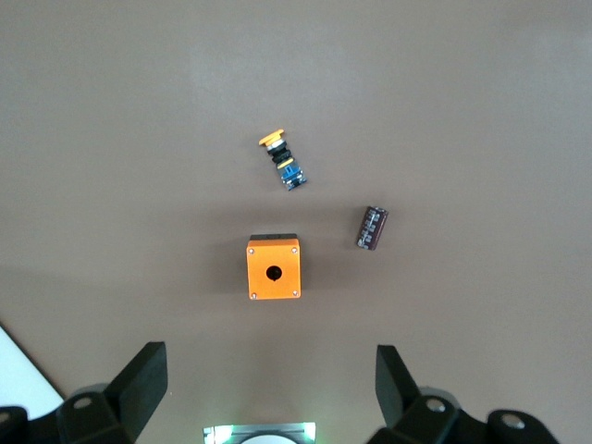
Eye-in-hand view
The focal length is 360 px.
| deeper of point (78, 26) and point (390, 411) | Point (78, 26). |
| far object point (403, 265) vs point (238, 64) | Point (403, 265). |
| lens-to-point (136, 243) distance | 21.1 inches. |
